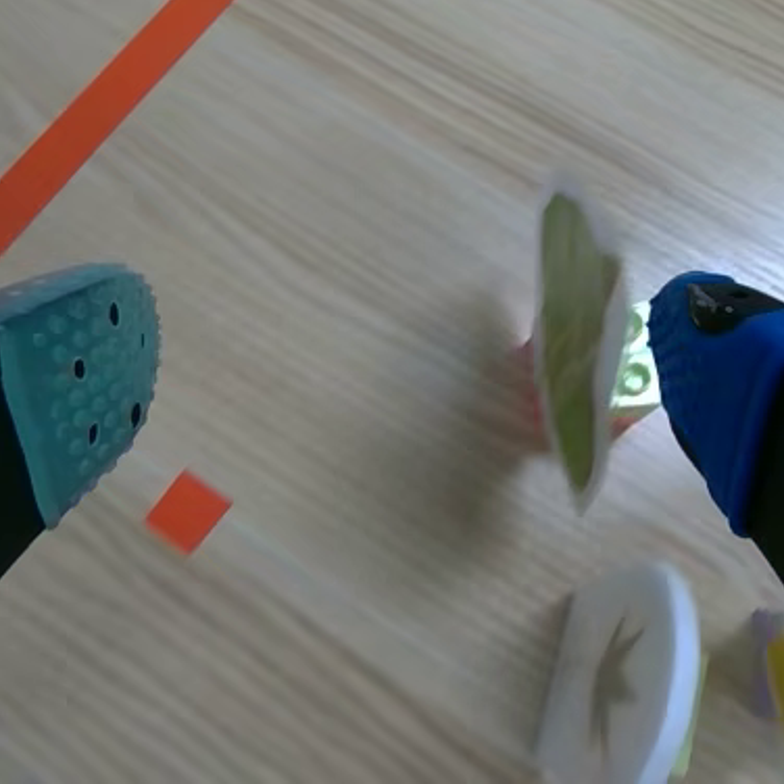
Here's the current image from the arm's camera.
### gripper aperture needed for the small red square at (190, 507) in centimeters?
1.8 centimeters

